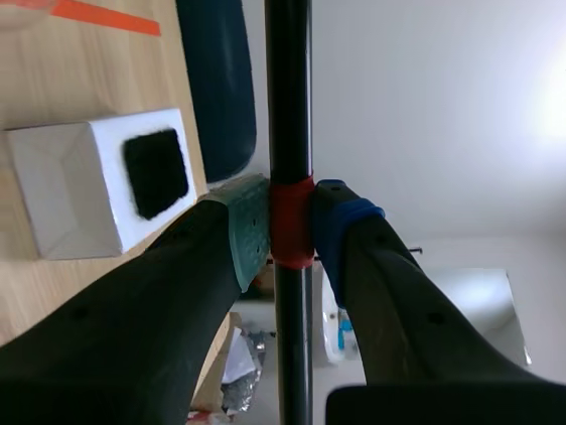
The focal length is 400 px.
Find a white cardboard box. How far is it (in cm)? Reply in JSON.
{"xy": [71, 165], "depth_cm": 31.4}
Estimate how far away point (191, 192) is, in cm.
45.0
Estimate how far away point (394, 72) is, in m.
1.56
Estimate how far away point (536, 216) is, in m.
2.35
